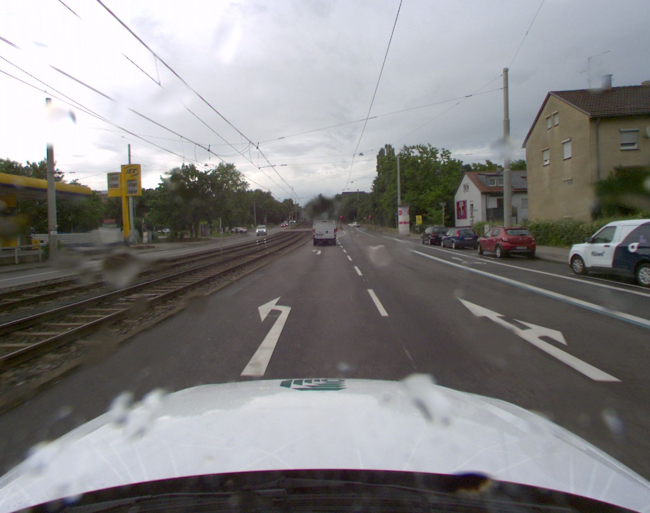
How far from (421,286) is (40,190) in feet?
97.9

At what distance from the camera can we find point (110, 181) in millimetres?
36762

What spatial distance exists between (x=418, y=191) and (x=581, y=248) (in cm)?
5280

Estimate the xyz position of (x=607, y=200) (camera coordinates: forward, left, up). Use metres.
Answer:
(22.45, -15.54, 3.11)

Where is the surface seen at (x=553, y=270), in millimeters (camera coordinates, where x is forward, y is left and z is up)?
(14214, -7926, -454)

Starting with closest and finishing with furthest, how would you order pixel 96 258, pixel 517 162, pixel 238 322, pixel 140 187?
pixel 238 322
pixel 96 258
pixel 140 187
pixel 517 162

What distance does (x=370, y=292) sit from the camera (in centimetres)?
956

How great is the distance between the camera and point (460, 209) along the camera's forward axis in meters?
60.1

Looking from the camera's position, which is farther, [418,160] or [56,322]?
[418,160]

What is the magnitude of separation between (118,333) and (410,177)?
213 ft

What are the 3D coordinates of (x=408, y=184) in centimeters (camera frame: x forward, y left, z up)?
(6544, -1365, 1191)

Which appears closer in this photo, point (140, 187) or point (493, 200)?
point (140, 187)

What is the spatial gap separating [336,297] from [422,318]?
8.54 ft

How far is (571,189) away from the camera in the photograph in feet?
96.7

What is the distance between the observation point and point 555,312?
729 cm

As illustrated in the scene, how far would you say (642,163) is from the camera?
25827 mm

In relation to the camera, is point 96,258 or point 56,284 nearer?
point 56,284

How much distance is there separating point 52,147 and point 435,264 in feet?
84.3

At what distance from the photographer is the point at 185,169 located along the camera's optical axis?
60.4 metres

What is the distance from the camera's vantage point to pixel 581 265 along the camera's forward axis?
1314cm

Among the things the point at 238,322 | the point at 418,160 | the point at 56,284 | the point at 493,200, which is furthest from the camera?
the point at 418,160

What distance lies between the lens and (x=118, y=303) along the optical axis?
8936mm

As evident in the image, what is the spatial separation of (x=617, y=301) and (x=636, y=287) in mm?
2708
